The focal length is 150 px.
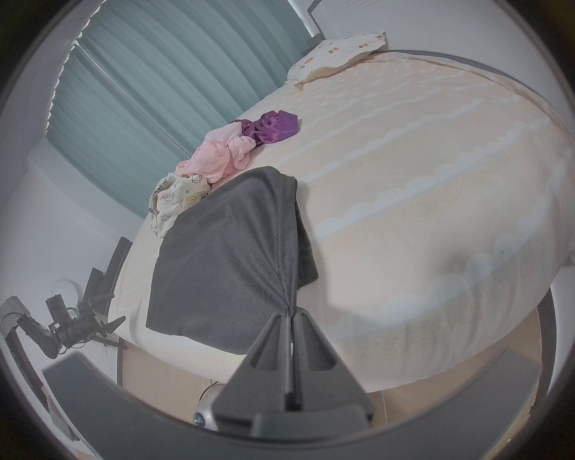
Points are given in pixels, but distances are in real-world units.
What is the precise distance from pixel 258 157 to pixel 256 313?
281 mm

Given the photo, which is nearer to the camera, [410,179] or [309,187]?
[410,179]

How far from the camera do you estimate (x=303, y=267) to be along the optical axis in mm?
114

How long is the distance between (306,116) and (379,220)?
0.986 ft

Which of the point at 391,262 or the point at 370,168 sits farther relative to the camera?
the point at 370,168

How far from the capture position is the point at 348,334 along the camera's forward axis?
0.277ft

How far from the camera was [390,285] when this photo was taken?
3.31 inches

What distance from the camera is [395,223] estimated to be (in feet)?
0.329

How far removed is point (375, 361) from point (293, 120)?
36.6cm

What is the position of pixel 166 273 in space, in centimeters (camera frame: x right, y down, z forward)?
(-18.5, 6.6, 19.8)

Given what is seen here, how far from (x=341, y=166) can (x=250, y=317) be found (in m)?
0.171

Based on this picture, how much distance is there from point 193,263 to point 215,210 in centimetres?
7.2

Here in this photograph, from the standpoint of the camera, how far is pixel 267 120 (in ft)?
1.017

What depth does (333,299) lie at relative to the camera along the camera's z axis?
99mm

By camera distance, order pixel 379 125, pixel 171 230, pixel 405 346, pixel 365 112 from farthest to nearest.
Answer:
pixel 171 230 > pixel 365 112 > pixel 379 125 > pixel 405 346

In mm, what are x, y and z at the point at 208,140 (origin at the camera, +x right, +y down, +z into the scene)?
(-159, -184, 268)

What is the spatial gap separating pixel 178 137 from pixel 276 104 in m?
1.460

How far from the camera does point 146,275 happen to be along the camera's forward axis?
0.350 m

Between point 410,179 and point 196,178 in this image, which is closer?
point 410,179

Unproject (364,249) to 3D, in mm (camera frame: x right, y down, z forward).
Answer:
(55, 14, 105)

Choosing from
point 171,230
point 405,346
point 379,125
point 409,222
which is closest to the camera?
point 405,346

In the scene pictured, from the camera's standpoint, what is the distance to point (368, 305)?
0.283ft

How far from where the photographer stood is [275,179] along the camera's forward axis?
161 mm
